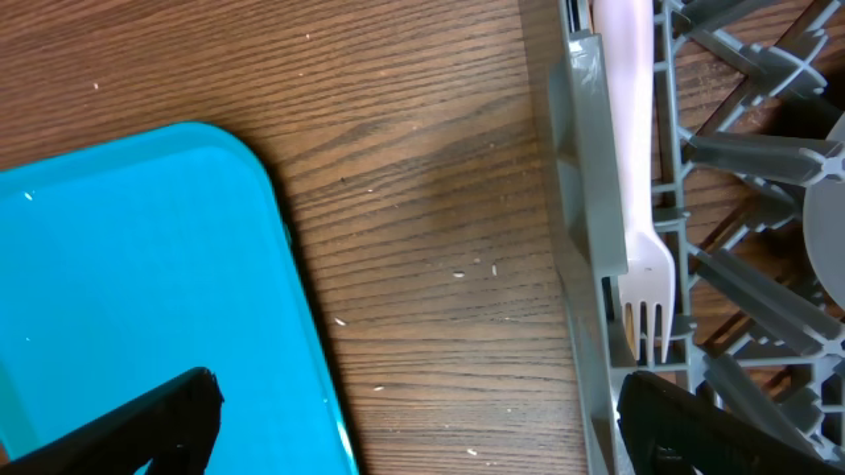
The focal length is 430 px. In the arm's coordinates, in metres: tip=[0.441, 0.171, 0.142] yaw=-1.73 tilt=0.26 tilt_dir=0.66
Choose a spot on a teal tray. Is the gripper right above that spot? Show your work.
Teal tray: at (151, 288)
Spot straight below the gripper: (472, 235)
Offset right in the image ~ -0.215 m
Offset up in the image ~ -0.050 m
Image right, in the arm's axes = (cos(yaw), sin(yaw)) = (cos(-1.73), sin(-1.73)) = (-0.159, -0.987)
Image up, in the arm's axes = (-sin(yaw), cos(yaw)) = (0.987, -0.159)
Move = offset right * image right + offset up * image up = -0.215 * (-0.159, -0.987) + (-0.050) * (0.987, -0.159) = (-0.015, 0.220) m
New position = tip + move = (0.441, 0.171) + (-0.015, 0.220) = (0.426, 0.391) m
Distance to move = sqrt((-0.015)**2 + 0.220**2) = 0.221 m
Lined up (within 0.02 m)? 0.221 >= 0.02, so no
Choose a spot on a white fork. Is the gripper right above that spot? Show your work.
White fork: at (623, 27)
Spot straight below the gripper: (472, 235)
Offset right in the image ~ 0.059 m
Offset up in the image ~ 0.095 m
Image right, in the arm's axes = (cos(yaw), sin(yaw)) = (cos(-1.73), sin(-1.73)) = (-0.159, -0.987)
Image up, in the arm's axes = (-sin(yaw), cos(yaw)) = (0.987, -0.159)
Move = offset right * image right + offset up * image up = 0.059 * (-0.159, -0.987) + 0.095 * (0.987, -0.159) = (0.084, -0.073) m
New position = tip + move = (0.441, 0.171) + (0.084, -0.073) = (0.525, 0.098) m
Distance to move = sqrt(0.084**2 + (-0.073)**2) = 0.111 m
Lined up (within 0.02 m)? 0.111 >= 0.02, so no
